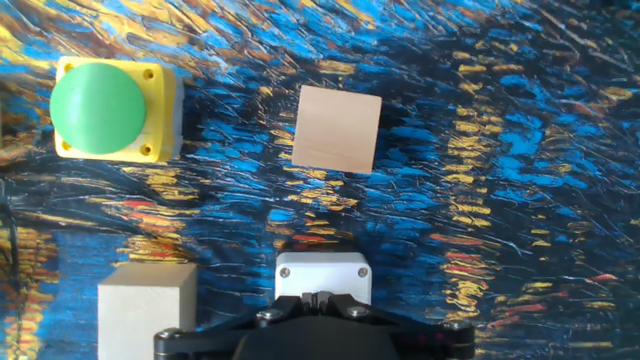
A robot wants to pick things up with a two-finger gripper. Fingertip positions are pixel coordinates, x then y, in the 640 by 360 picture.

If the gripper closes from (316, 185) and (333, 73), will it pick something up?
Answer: Yes

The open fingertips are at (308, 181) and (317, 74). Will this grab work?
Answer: Yes

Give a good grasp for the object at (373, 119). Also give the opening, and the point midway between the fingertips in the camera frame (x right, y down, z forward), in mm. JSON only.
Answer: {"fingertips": [[282, 124], [383, 138]], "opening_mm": 82, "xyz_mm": [8, -36, 361]}

